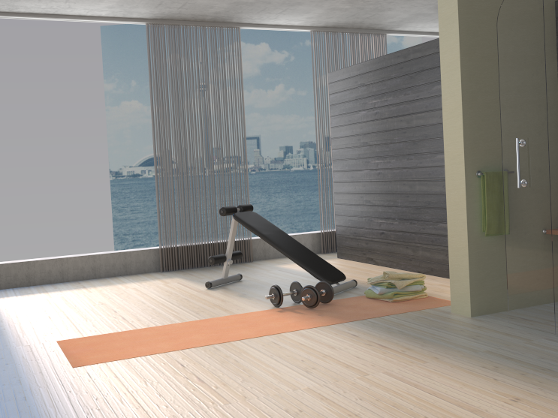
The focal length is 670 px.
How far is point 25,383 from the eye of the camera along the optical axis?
11.5 feet

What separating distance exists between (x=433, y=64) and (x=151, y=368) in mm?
3795

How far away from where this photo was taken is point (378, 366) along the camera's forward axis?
349 cm

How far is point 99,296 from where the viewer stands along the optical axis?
603 centimetres

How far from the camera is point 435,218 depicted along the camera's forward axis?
6107 mm

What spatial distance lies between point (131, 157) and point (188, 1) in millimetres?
31957

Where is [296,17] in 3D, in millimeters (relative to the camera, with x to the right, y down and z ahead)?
(195, -2161, 7485)

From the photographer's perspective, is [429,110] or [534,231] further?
[429,110]

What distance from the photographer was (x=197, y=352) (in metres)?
3.94

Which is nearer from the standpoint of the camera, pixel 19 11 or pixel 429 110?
pixel 429 110

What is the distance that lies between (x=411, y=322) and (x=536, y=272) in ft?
2.88

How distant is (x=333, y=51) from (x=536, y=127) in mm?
4615

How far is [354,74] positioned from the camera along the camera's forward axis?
23.4ft

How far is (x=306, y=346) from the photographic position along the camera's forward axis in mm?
3961

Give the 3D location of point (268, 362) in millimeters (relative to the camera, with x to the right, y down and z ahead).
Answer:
(-58, 842, 3656)

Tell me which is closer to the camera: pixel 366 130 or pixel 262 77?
pixel 366 130

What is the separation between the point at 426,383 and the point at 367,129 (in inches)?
164

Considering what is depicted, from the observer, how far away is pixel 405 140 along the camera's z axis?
6.42 metres

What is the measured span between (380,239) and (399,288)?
6.25 ft

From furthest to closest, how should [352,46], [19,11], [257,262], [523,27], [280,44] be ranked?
[280,44]
[352,46]
[257,262]
[19,11]
[523,27]

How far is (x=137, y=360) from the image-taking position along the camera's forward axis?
12.6ft

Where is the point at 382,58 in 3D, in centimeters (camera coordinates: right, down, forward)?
(104, -151, 667)

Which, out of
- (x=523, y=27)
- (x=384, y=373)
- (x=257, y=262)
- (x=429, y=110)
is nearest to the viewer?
(x=384, y=373)
